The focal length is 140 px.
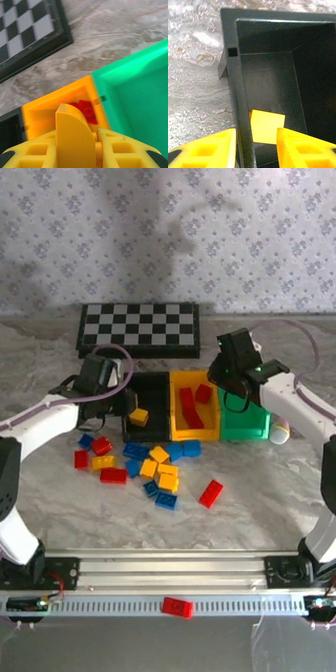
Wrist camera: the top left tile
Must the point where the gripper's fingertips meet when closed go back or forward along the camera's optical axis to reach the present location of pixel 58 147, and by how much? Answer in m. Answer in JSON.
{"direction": "back", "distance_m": 0.026}

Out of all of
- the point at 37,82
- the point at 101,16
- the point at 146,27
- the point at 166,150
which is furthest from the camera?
the point at 37,82

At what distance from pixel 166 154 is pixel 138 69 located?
122 mm

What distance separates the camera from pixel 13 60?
0.939 ft

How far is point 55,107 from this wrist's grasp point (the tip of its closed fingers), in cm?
13.8

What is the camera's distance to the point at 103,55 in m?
0.247

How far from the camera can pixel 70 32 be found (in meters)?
0.277

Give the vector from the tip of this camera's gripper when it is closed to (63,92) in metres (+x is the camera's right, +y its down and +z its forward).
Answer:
(-0.026, -0.024, 0.090)

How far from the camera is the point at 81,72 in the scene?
261mm

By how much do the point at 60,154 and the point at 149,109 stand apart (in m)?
0.174

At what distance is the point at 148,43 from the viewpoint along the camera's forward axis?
219 millimetres

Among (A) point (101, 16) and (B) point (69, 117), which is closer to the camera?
(B) point (69, 117)

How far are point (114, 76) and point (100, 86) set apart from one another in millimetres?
33

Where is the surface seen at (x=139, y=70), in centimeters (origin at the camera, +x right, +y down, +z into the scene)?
(7.5, -1.8, 18.9)

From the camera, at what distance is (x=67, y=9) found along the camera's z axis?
0.294 meters

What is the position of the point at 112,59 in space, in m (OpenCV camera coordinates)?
(0.049, -0.042, 0.240)

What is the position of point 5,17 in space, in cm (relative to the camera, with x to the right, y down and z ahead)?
(-18.7, -16.0, 31.6)

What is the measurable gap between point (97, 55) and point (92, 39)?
0.114ft

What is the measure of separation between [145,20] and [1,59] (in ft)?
0.988

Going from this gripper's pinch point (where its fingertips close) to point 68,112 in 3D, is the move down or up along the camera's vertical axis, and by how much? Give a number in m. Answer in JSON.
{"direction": "up", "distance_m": 0.021}

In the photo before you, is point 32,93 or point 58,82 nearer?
point 58,82

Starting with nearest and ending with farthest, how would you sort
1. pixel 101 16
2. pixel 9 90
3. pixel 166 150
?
1. pixel 166 150
2. pixel 101 16
3. pixel 9 90

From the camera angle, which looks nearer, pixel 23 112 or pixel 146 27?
pixel 23 112

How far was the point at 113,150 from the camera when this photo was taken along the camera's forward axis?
6.9 cm

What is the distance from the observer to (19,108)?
0.211 m

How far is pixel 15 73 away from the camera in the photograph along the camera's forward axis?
0.327 meters

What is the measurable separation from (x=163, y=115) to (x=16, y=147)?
7.69 inches
